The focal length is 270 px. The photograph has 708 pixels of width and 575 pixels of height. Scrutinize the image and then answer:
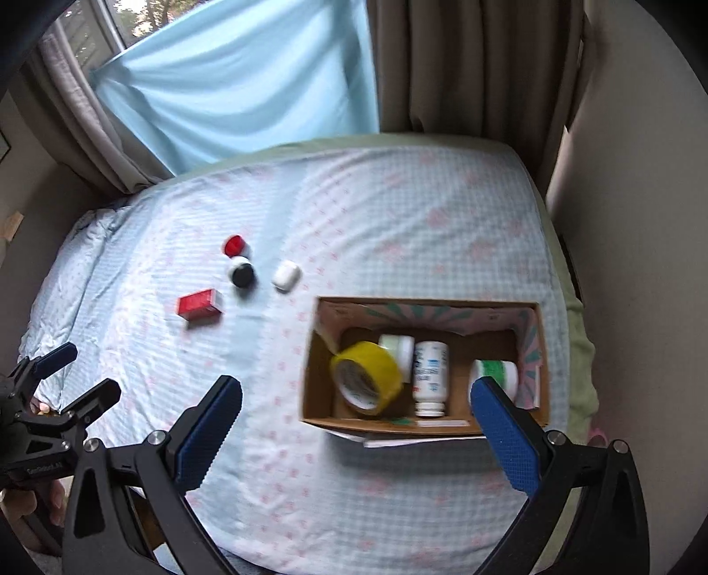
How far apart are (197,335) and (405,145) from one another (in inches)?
26.89

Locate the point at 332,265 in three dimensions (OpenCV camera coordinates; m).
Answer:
(-0.043, -0.069, 0.513)

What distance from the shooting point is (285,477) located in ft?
1.185

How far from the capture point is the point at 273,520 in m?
0.325

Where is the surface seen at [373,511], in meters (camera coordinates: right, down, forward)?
(0.028, 0.313, 0.316)

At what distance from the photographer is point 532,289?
41.3cm

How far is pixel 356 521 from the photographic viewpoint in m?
0.312

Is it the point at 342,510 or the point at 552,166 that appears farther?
the point at 552,166

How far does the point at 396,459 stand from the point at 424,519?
0.366 feet

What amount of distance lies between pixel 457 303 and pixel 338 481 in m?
0.313

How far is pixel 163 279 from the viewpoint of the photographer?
597 millimetres

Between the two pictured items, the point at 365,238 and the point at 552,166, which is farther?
the point at 552,166

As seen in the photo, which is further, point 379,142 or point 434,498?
point 379,142

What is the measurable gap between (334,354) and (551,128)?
2.615 ft

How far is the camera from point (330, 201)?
586mm

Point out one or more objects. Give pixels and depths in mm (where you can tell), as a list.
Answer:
- black-capped jar (241, 273): 504 mm
- red box (199, 303): 495 mm
- white pill bottle (429, 376): 352 mm
- yellow tape roll (372, 367): 332 mm
- green-banded jar (496, 372)
- red-capped jar (235, 246): 540 mm

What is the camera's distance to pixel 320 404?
361 mm

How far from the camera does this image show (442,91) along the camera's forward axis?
0.553 meters
